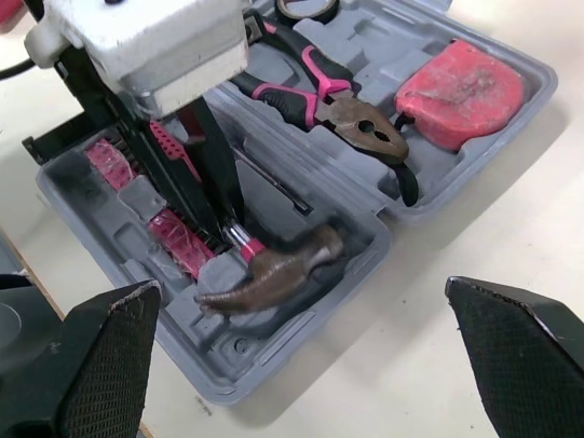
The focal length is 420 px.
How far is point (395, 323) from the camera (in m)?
0.201
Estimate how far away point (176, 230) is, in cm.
23.3
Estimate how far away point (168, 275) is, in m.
0.226
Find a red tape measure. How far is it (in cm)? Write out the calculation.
Position in the image: (460, 91)
Edge pixels: (423, 135), (497, 61)
Apparent size = sqrt((497 - 423)**2 + (135 - 61)**2) = 105 px
Real size ~ 5.8 cm
Depth = focal length * real size / apparent size = 420 * 5.8 / 105 = 23.2 cm
